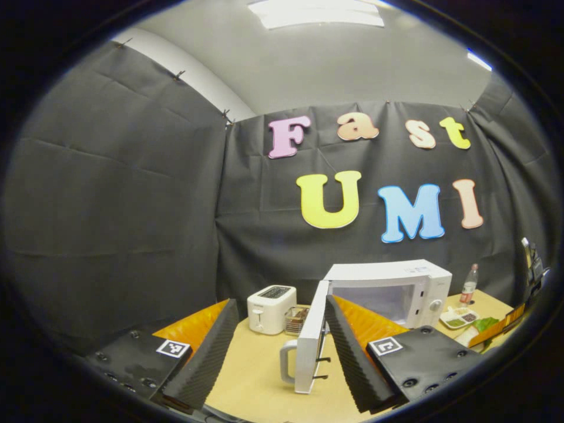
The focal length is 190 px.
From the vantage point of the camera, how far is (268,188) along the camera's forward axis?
1.08m

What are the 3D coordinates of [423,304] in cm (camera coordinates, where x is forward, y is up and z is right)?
(40.3, -33.6, 45.8)

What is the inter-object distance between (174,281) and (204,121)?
1.15 metres

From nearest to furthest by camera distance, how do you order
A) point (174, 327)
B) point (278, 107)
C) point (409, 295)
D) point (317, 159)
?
point (174, 327) → point (409, 295) → point (317, 159) → point (278, 107)

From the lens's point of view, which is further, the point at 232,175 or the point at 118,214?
the point at 232,175

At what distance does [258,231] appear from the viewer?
3.369ft

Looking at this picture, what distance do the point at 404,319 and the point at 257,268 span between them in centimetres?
79.7

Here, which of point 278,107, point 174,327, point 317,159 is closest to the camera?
point 174,327

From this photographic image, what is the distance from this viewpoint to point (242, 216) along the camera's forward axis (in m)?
1.07

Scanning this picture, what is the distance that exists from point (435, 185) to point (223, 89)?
273.1cm

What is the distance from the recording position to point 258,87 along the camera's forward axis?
7.038ft

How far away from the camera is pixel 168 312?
650mm

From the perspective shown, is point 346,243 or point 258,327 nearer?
point 258,327

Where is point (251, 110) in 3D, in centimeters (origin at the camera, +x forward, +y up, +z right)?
(262.7, 186.4, -48.5)

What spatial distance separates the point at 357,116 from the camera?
100.8 centimetres

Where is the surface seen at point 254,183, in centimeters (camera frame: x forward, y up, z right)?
(111.9, 19.7, -16.5)

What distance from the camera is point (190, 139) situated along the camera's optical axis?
38.48 inches

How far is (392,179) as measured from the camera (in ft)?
2.85

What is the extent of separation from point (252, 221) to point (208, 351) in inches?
39.01

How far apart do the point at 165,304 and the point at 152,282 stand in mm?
136

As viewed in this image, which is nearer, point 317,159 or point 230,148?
point 317,159

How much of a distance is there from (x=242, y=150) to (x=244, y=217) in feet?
1.82

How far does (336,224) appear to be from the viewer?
3.004ft
